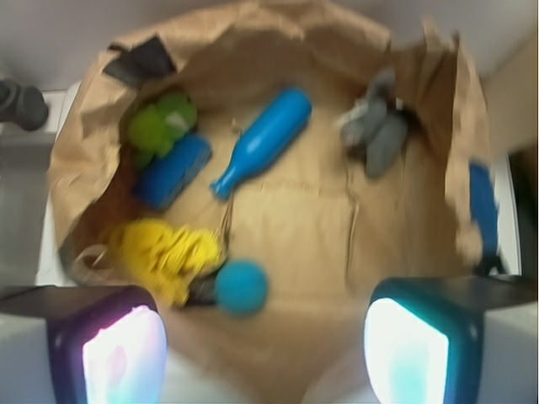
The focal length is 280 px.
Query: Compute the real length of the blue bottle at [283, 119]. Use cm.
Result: 11.3 cm
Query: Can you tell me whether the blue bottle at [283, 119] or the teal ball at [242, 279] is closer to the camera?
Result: The teal ball
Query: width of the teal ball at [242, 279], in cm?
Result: 3.9 cm
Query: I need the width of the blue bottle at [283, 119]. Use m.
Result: 0.033 m
